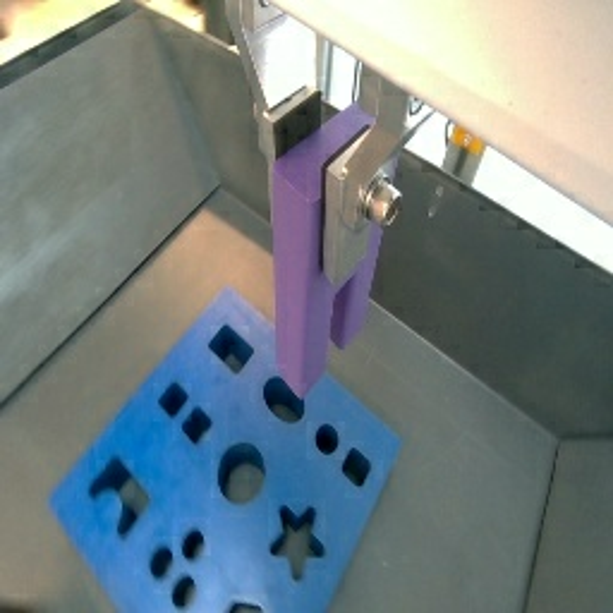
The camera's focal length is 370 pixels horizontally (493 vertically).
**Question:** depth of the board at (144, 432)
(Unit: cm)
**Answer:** Depth: 34.9 cm.

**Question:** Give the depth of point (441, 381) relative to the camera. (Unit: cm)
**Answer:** Looks like 44.0 cm.

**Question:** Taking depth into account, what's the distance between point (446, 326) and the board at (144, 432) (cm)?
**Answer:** Looks like 34.0 cm.

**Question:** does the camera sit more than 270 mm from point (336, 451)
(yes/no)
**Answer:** yes

